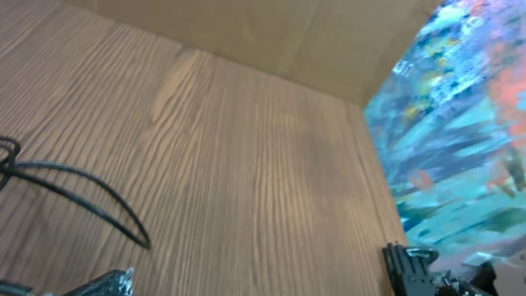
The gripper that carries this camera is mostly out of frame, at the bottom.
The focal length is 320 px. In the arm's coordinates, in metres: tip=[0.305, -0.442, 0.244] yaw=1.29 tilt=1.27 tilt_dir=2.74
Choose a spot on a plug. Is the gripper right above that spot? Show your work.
Plug: at (12, 288)
Spot straight below the gripper: below the picture
Error right in the picture ≈ -0.157 m
Error up in the picture ≈ 0.081 m
Picture right, in the arm's axes = (cos(yaw), sin(yaw)) = (cos(1.29), sin(1.29)) = (0.277, 0.961)
Picture up, in the arm's axes = (-sin(yaw), cos(yaw)) = (-0.961, 0.277)
Move = error right × picture right + error up × picture up = -0.157 × (0.277, 0.961) + 0.081 × (-0.961, 0.277) = (-0.121, -0.128) m
Target = tip + move = (0.305, -0.442) + (-0.121, -0.128) = (0.184, -0.570) m
Length of the move = √((-0.121)² + (-0.128)²) = 0.176 m
Lined up (within 0.02 m)? 0.176 ≥ 0.02, so no
